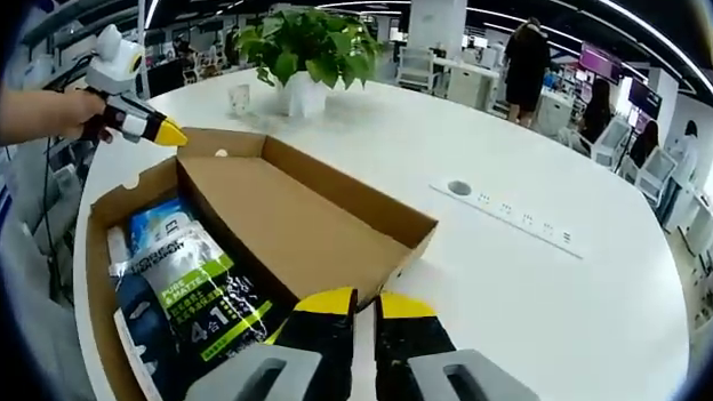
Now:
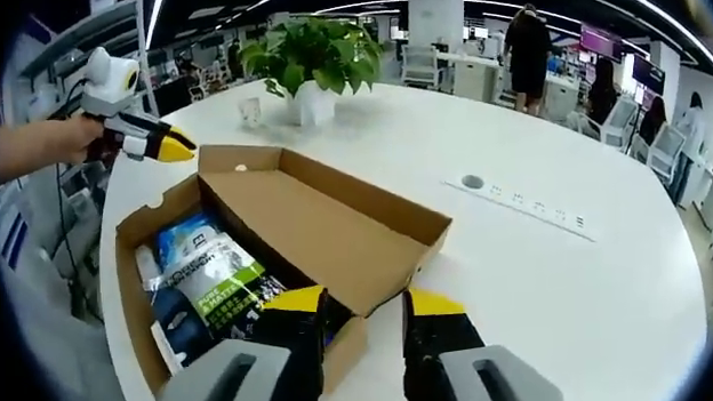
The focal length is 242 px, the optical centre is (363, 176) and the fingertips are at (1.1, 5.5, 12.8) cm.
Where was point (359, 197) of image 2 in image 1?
[343, 192]
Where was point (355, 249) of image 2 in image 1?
[333, 248]
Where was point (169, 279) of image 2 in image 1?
[136, 265]
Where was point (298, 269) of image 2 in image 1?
[264, 264]
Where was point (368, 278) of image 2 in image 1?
[346, 277]
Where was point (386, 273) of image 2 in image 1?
[366, 274]
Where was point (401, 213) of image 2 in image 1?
[385, 211]
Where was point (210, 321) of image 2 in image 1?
[172, 314]
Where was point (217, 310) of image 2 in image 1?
[180, 303]
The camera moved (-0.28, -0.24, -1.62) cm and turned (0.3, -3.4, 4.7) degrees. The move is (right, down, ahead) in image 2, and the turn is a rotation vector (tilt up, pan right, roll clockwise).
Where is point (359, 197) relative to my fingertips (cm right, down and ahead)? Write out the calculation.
In image 1: (343, 192)
Lens distortion: small
Corrected for the turn = (343, 192) rotated by (-0.3, 3.4, -4.7) degrees = (359, 194)
Parallax in y = 194 - 197 = -3 px, too small to triangulate
Depth by eye: about 30.7 cm
Right of the camera = (x - centre x) * depth / focal length = (359 - 363) * 30.7 / 242 = -0.5 cm
Down from the camera = (y - centre y) * depth / focal length = (197 - 176) * 30.7 / 242 = 2.7 cm
From the fingertips = (right, down, depth) - fingertips = (-0.5, 2.7, 30.7) - (1.1, 5.5, 12.8) = (-1.6, -2.8, 17.9) cm
Between the fingers? no
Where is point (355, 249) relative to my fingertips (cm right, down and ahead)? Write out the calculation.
In image 1: (333, 248)
Lens distortion: small
Corrected for the turn = (333, 248) rotated by (-0.3, 3.4, -4.7) degrees = (353, 251)
Parallax in x = 353 - 355 = -2 px, too small to triangulate
Depth by eye: about 21.6 cm
Right of the camera: about -0.7 cm
Down from the camera: about 6.8 cm
From the fingertips = (right, down, depth) - fingertips = (-0.7, 6.8, 21.6) - (1.1, 5.5, 12.8) = (-1.8, 1.3, 8.8) cm
Between the fingers? no
